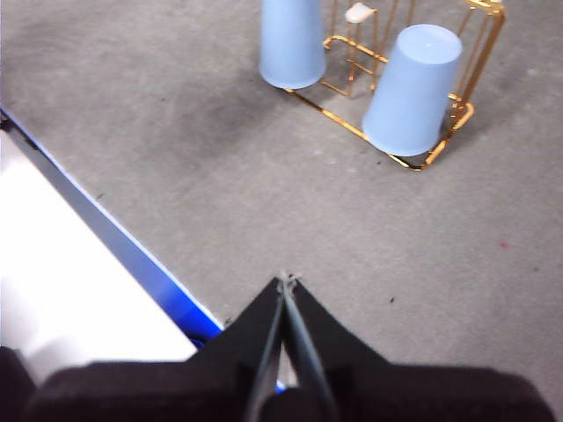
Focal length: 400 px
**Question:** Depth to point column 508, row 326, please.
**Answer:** 0.372 metres.

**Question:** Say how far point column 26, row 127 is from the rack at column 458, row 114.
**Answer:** 0.532 metres.

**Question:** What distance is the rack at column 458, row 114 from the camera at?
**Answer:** 0.443 metres.

